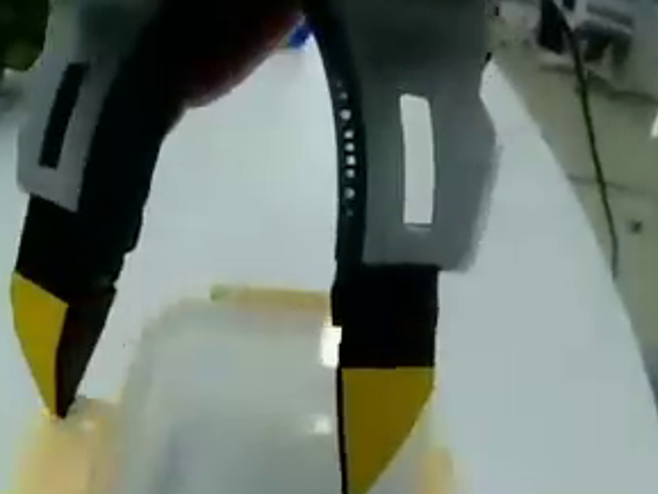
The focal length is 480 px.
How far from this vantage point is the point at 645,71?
250.9cm

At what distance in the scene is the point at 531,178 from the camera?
404mm

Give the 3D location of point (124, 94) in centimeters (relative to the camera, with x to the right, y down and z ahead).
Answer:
(-4.2, -3.3, 9.2)

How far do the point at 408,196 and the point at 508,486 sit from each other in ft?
0.586

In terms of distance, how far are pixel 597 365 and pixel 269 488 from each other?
0.205 metres

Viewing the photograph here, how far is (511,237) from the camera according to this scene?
13.37 inches

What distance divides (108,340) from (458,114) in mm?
236

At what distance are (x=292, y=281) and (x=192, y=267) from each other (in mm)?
65

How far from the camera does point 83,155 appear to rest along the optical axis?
94 millimetres

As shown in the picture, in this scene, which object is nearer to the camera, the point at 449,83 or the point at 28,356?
the point at 449,83

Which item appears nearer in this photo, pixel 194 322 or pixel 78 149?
pixel 78 149

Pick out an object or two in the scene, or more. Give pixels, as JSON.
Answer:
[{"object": "yellow latches", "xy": [53, 479]}]

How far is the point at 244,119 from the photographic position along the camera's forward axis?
1.499 feet

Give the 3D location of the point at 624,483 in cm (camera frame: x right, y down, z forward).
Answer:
(16.2, 11.8, 19.9)

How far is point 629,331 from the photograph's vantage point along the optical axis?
27.9 cm

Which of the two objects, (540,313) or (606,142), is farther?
(606,142)

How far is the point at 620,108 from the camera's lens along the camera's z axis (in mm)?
2640

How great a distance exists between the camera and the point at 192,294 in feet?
0.924
